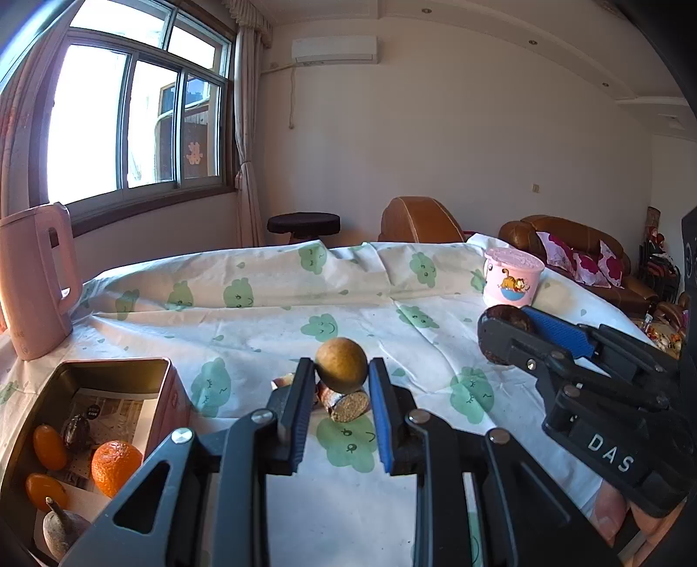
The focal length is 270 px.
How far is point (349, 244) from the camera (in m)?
2.51
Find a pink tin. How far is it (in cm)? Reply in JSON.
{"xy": [512, 272], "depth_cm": 32.2}
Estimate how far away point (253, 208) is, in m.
2.15
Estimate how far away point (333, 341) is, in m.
0.12
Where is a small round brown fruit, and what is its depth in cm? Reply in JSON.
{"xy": [340, 359], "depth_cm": 11.4}
